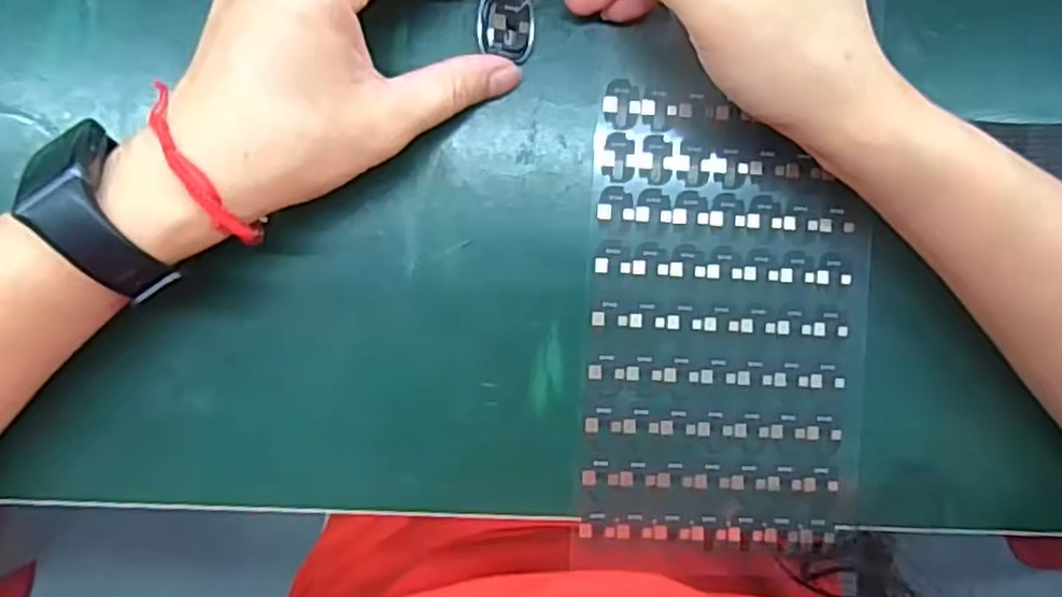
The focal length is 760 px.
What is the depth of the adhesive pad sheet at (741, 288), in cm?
29.9
